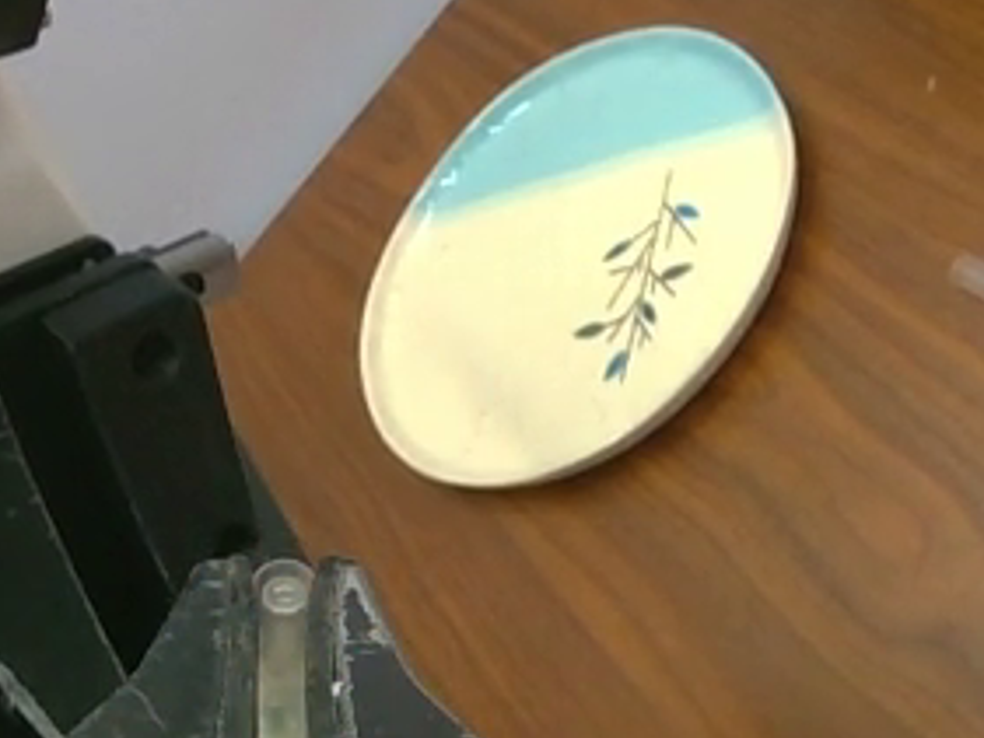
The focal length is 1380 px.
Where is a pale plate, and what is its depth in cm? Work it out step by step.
Location: (586, 260)
Edges: (432, 476), (733, 46)
Size in pixels = sqrt((733 - 432)^2 + (476 - 46)^2) = 525 px
Actual size: about 20.4 cm
Depth = focal length * actual size / size in pixels = 1380 * 20.4 / 525 = 53.6 cm
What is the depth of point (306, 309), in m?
0.697
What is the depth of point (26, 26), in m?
0.190
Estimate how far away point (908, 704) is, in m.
0.386
